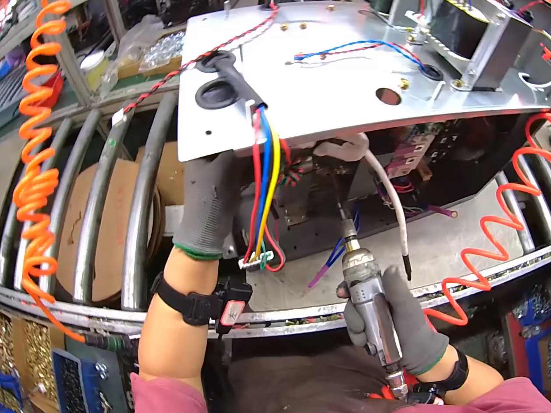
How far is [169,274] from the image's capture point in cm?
24.9

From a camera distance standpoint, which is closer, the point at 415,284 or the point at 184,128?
the point at 184,128

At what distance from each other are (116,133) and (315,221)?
592 mm

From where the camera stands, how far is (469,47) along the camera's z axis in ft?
0.597

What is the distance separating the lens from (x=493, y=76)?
18.8 centimetres

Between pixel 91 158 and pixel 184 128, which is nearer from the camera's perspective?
pixel 184 128

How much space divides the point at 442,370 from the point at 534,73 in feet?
1.567

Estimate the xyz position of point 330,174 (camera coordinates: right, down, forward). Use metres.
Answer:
(0.072, -0.043, 0.349)

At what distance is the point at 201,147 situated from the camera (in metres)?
0.179

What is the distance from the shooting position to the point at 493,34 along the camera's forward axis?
0.147 meters

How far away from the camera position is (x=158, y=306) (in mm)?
245

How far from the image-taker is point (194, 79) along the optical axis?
0.714 ft

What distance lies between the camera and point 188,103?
0.663ft

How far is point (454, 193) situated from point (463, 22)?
37.5 centimetres

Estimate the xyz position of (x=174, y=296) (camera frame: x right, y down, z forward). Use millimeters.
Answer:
(-106, 91, 249)

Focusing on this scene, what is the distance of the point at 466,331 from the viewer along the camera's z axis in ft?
3.315

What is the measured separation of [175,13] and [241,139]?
1.163 m

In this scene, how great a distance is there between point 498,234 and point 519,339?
0.774 metres

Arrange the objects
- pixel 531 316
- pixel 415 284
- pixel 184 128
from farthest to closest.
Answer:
pixel 531 316, pixel 415 284, pixel 184 128

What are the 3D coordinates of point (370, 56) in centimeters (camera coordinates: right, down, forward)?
(9.5, -16.1, 23.9)

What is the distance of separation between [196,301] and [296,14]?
369 millimetres

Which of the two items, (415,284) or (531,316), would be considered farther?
(531,316)

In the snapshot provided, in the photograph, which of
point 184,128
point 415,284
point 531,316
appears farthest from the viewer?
point 531,316
